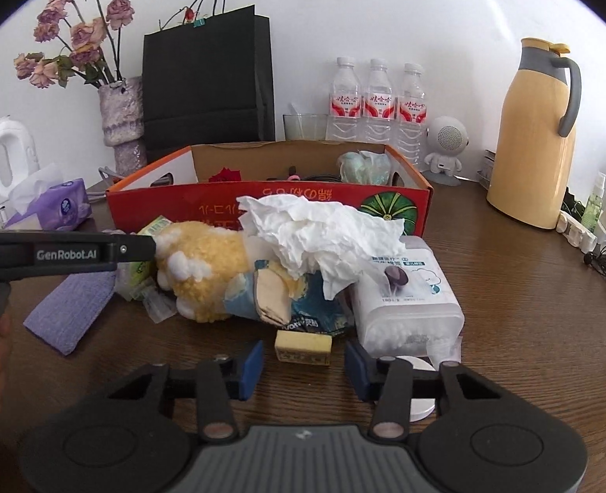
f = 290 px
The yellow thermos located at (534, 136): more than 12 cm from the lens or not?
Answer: yep
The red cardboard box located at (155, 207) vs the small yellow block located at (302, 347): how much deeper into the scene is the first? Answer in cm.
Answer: 12.3 cm
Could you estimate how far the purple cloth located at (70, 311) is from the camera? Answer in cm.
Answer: 18.1 cm
